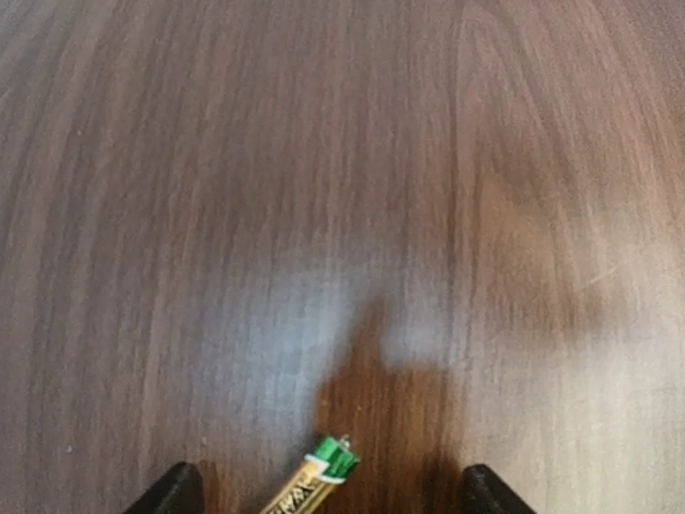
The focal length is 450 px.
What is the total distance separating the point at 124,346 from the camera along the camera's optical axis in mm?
110

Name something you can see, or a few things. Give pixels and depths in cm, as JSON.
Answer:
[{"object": "battery", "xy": [287, 507], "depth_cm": 9.0}]

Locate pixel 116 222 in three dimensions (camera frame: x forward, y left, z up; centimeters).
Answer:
(12.1, 6.6, 1.0)

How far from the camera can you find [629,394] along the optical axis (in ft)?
0.331

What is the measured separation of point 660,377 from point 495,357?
0.051m

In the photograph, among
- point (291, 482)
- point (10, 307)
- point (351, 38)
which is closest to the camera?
point (291, 482)

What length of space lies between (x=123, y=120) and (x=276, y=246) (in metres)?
0.071

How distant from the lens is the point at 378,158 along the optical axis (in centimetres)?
12.4

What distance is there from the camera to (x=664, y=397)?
0.100m

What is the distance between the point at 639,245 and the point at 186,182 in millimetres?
133

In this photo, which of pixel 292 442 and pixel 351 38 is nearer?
pixel 292 442

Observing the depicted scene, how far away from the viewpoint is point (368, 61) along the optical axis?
5.32 inches

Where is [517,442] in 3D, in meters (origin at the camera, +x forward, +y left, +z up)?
(0.099, -0.043, -0.045)

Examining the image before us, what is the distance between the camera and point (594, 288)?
0.110 m

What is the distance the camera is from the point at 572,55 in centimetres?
13.5

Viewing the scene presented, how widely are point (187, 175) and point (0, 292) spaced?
0.074 m

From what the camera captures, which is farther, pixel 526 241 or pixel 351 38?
pixel 351 38

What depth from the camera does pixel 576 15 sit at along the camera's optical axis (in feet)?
0.464
